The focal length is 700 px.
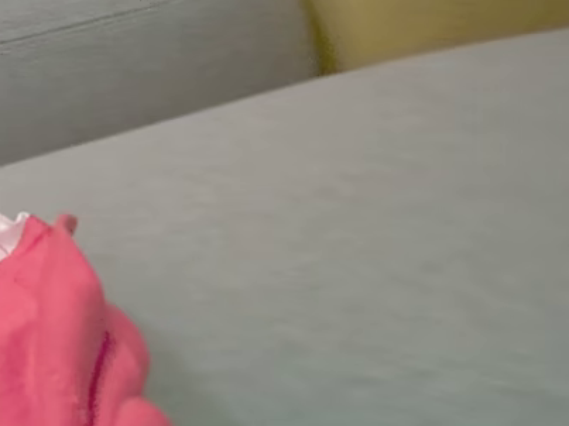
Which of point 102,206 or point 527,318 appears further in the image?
point 102,206

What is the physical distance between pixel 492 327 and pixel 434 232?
36 mm

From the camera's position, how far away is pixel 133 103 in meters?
0.399

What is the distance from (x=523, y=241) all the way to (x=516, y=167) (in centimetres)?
3.5

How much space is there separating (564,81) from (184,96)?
203 mm

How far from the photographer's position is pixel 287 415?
0.477 ft

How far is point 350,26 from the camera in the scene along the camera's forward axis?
1.465 ft

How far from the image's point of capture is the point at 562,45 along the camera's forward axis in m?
0.297

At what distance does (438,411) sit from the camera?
0.490ft

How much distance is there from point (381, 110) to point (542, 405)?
126 millimetres

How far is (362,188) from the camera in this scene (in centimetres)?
21.3

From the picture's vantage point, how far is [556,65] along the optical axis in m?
0.281

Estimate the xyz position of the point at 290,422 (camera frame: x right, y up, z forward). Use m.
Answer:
(0.002, -0.043, 0.144)

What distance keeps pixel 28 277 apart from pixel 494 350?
0.337 ft

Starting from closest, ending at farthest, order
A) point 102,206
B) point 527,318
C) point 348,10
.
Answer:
point 527,318 → point 102,206 → point 348,10

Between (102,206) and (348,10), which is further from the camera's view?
(348,10)

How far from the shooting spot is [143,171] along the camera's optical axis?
22.2 centimetres

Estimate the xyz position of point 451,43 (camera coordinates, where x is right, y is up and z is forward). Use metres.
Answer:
(0.079, 0.082, 0.410)

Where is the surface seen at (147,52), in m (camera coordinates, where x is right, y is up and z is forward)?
(-0.075, 0.087, 0.402)

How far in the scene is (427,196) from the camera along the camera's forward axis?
8.30 inches

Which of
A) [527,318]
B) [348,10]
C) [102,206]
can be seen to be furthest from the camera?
[348,10]

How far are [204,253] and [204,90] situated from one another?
0.243 metres
